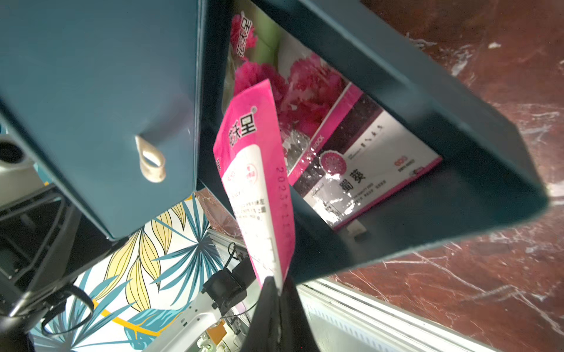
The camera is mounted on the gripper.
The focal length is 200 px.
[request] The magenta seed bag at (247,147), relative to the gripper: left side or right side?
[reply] left
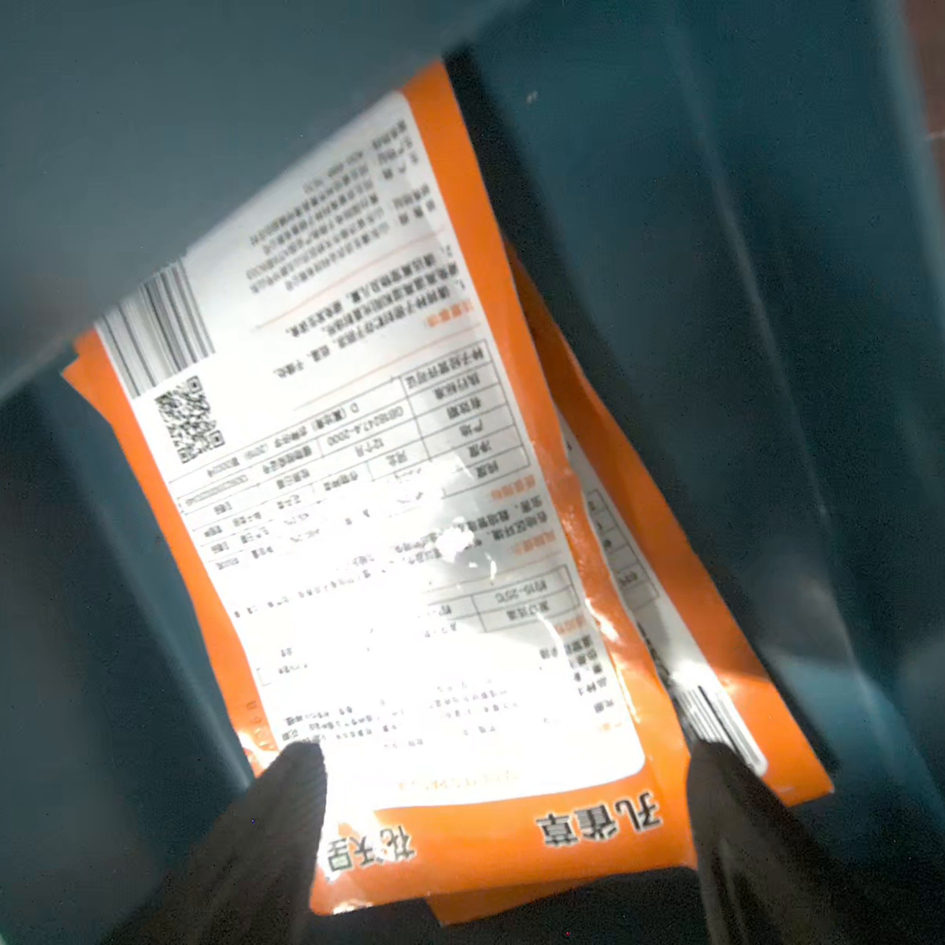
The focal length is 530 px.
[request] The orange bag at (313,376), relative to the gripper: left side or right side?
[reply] left
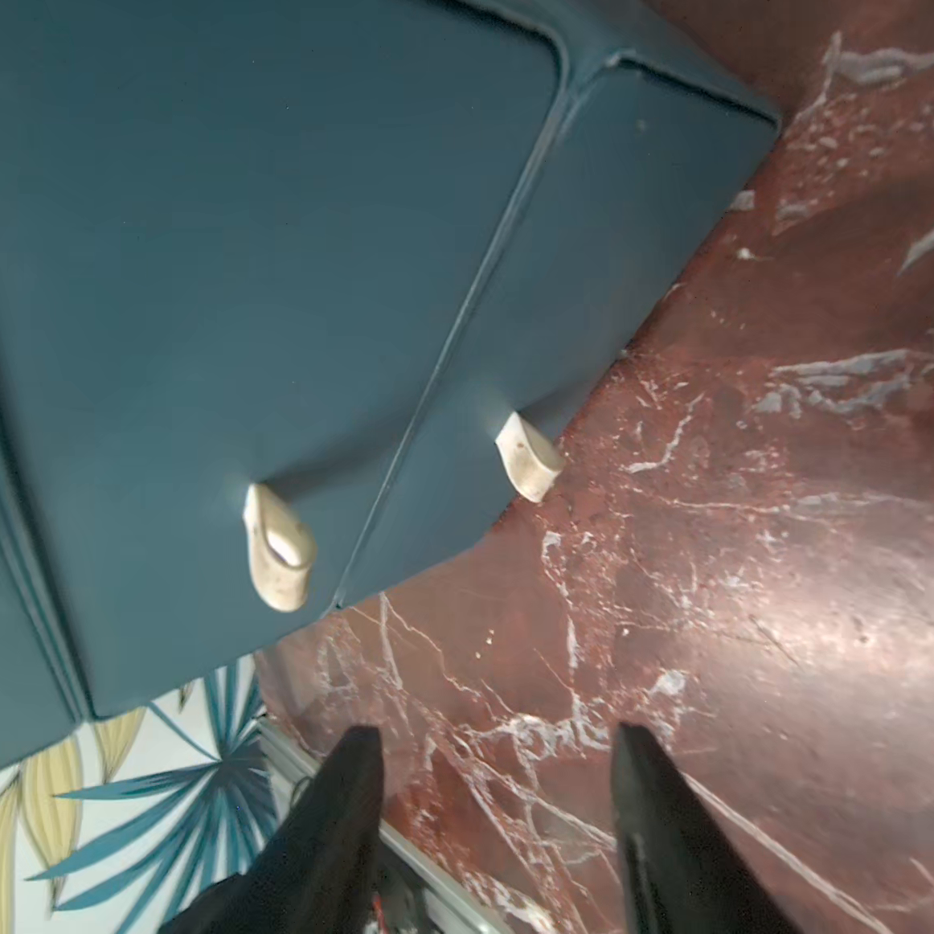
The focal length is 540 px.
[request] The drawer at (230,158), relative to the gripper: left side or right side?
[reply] left
